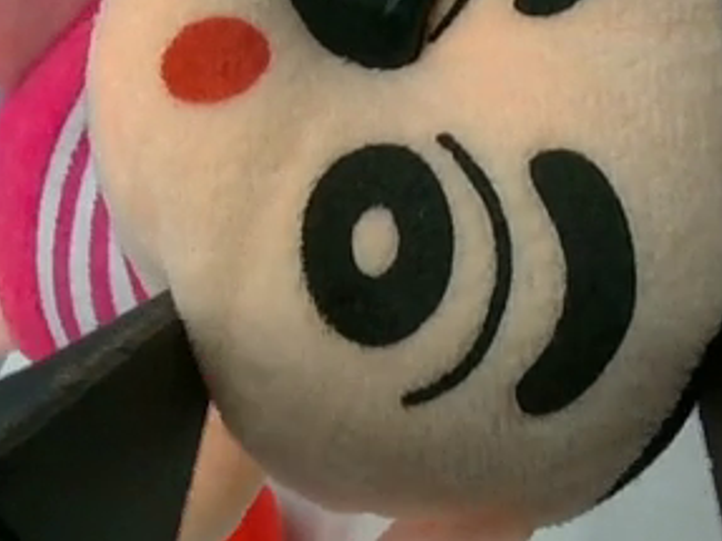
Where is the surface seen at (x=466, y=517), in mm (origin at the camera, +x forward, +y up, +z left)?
(131, -32, -14)

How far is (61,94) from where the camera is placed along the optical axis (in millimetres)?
184

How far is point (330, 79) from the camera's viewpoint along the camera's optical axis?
0.125 m

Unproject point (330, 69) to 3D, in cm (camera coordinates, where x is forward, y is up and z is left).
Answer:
(12.5, 2.6, 0.4)

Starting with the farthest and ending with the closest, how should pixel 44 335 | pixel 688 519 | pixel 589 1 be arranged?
1. pixel 688 519
2. pixel 44 335
3. pixel 589 1

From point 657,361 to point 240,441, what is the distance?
58mm

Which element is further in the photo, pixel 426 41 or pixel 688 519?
pixel 688 519

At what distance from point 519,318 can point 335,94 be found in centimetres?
3.6

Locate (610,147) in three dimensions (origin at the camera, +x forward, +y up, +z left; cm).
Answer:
(11.2, 1.4, -2.9)

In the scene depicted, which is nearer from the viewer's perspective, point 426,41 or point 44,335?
point 426,41

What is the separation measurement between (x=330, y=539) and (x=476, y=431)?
1.136 feet

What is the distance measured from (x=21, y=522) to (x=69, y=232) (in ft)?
0.307

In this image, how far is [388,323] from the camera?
0.123 meters

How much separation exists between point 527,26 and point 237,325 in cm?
5.3

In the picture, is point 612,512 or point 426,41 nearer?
point 426,41

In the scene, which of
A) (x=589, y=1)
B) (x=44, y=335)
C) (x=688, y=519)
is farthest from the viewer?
(x=688, y=519)

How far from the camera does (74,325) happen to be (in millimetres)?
183

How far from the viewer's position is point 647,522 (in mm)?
355

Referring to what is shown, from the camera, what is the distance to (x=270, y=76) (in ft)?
0.414

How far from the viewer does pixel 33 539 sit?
0.097 meters

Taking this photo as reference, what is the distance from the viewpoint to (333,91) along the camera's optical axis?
0.125 metres

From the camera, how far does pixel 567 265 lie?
11.5 cm
